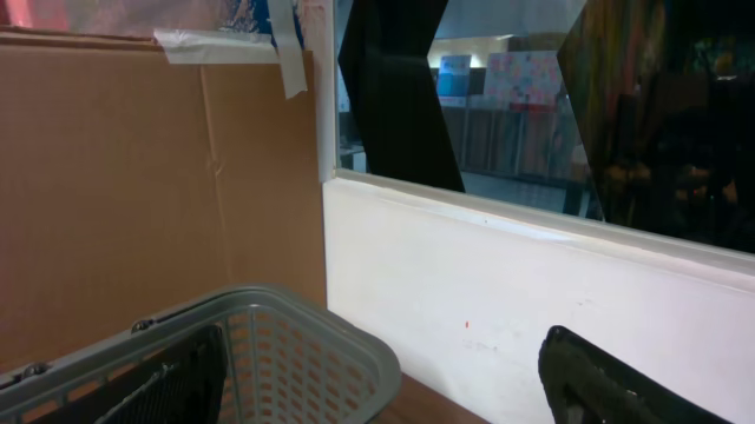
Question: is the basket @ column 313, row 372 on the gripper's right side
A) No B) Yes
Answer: A)

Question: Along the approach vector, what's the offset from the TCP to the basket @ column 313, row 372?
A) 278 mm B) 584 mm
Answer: A)

